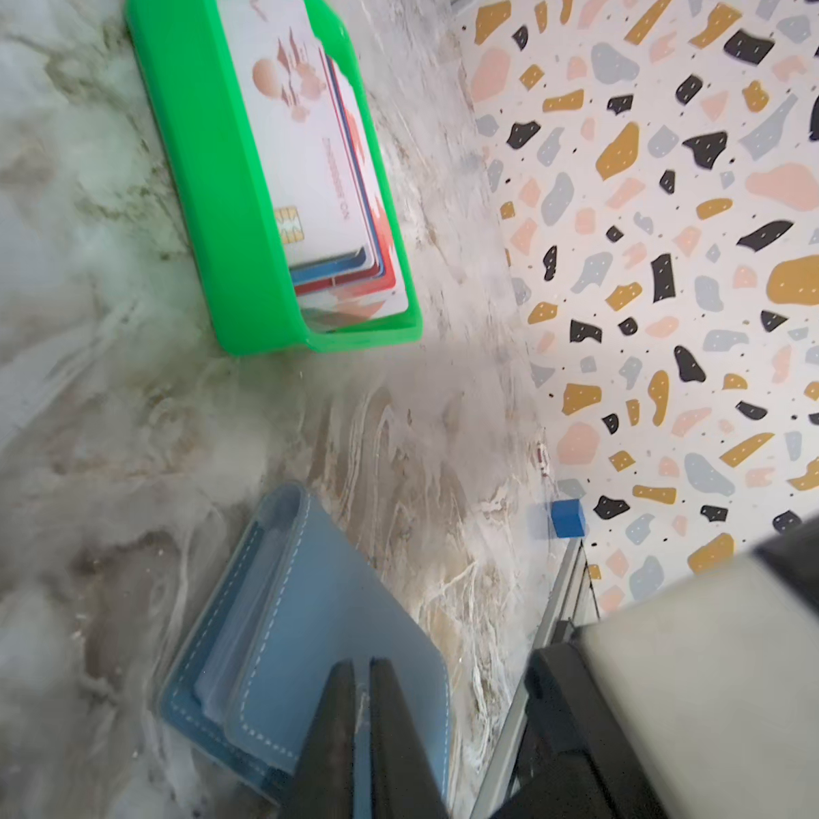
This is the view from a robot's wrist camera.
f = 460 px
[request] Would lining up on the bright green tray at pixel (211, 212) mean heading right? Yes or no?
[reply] no
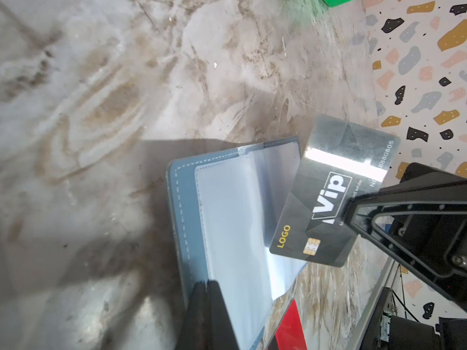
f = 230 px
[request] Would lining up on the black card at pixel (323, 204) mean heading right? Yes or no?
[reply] yes
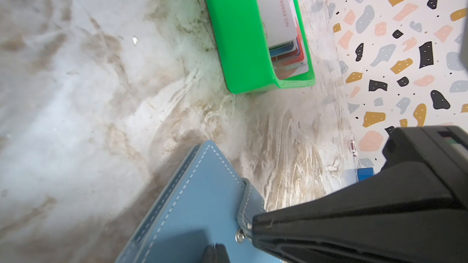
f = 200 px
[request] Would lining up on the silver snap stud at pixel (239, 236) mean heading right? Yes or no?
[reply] yes
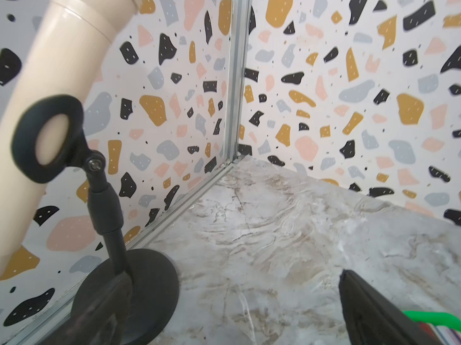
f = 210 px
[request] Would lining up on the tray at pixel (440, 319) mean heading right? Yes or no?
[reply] yes
